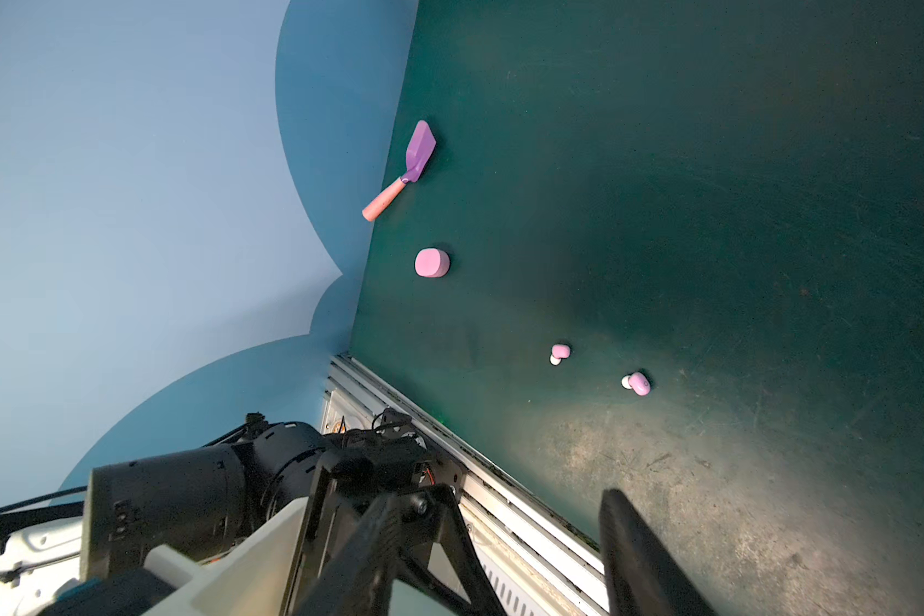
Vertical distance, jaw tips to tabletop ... 32.2cm
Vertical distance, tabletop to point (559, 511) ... 0.0cm
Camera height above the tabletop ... 39.8cm
